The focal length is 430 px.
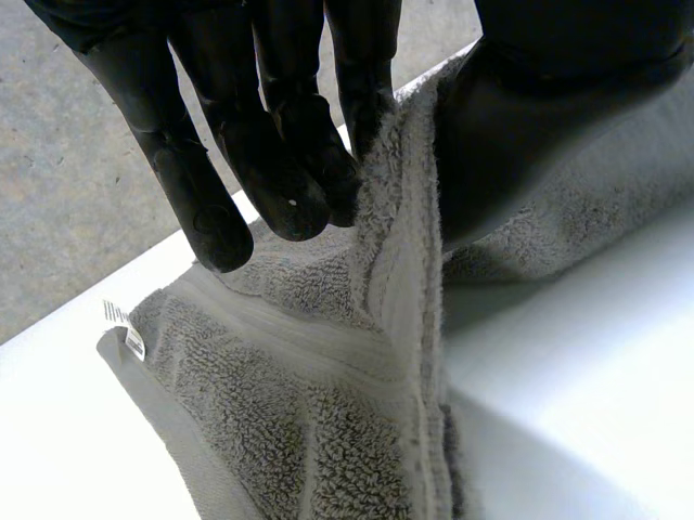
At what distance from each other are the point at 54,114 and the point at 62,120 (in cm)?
1.0

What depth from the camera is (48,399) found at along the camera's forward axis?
0.404 meters

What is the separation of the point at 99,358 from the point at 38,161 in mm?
273

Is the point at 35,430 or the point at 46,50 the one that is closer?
the point at 35,430

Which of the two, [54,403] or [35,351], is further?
[35,351]

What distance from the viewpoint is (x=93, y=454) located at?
31.6 cm

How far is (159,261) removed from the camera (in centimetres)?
55.7

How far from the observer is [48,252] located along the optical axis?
54.4cm

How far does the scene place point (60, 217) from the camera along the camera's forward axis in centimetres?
54.3

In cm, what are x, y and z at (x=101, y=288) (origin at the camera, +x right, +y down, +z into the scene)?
(-32.6, 3.3, 55.9)

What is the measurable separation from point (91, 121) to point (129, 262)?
0.189 m

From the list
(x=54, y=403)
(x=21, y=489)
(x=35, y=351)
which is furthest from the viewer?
(x=35, y=351)

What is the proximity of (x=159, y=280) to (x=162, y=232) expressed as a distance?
12.4 centimetres

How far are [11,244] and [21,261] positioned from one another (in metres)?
0.024

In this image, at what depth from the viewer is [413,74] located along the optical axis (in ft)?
2.565

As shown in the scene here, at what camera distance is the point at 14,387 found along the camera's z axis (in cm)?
44.5

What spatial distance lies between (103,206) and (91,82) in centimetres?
15.6

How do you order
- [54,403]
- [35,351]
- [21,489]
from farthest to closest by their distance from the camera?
[35,351] → [54,403] → [21,489]

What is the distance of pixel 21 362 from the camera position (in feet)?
1.582

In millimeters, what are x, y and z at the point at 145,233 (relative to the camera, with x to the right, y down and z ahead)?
(-286, -43, 600)

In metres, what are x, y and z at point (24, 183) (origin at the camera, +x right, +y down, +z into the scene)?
(-0.397, -0.098, 0.517)

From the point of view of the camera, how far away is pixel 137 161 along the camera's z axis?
0.576 meters

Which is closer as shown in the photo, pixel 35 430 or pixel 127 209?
pixel 35 430
